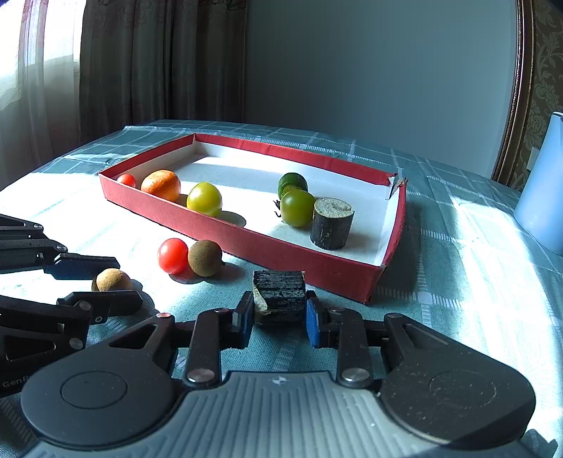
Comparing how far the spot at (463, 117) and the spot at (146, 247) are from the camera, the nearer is the spot at (146, 247).
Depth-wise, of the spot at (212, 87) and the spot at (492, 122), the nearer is the spot at (492, 122).
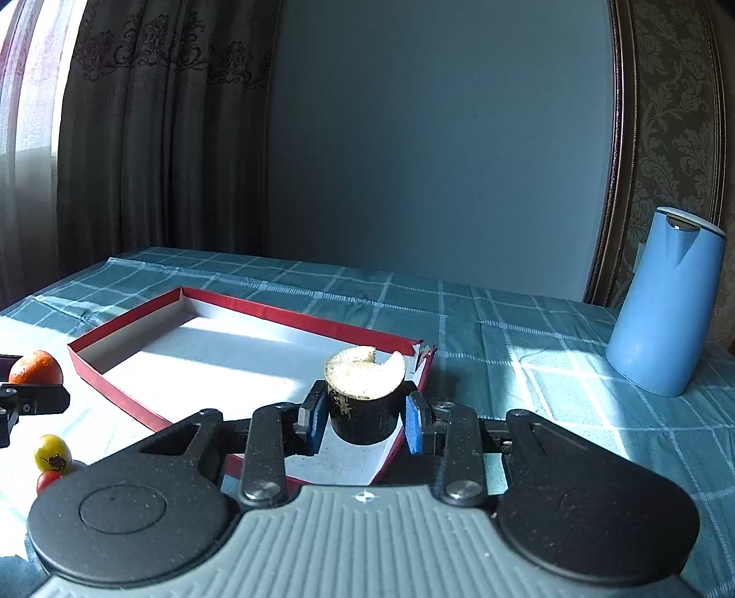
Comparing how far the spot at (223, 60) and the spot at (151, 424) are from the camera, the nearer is the spot at (151, 424).
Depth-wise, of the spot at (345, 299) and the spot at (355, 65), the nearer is the spot at (345, 299).
